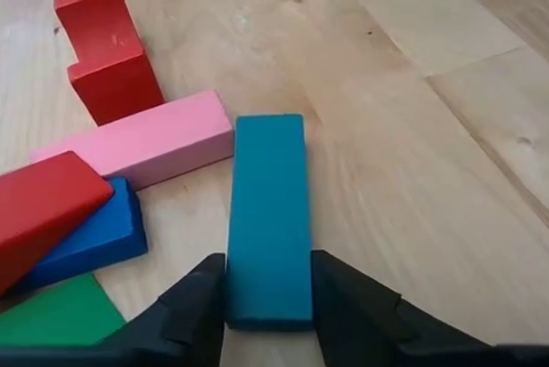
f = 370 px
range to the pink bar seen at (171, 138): 13.2 cm
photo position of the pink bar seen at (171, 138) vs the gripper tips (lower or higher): Higher
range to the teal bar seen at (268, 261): 10.5 cm
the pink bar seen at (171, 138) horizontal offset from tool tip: Left by 3.3 cm
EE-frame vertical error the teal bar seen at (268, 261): Up by 0.6 cm
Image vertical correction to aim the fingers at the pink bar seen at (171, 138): Up
